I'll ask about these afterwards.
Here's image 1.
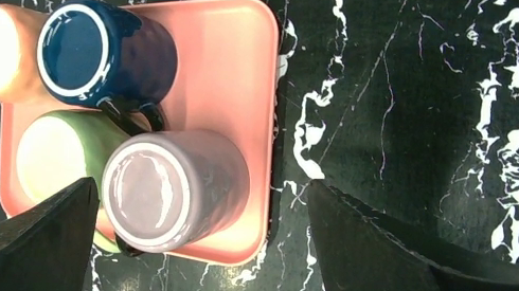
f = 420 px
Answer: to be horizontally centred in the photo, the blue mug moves right.
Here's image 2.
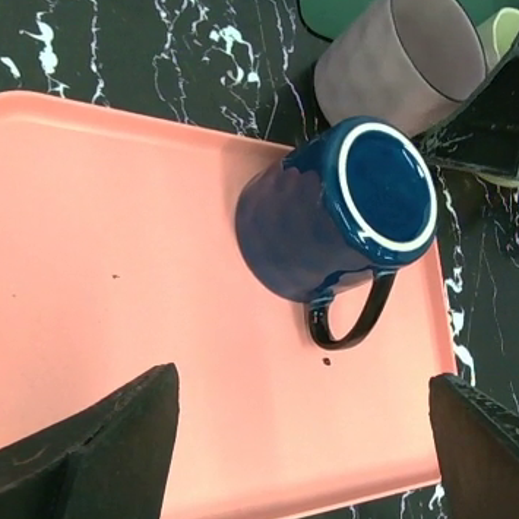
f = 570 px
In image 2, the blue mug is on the right.
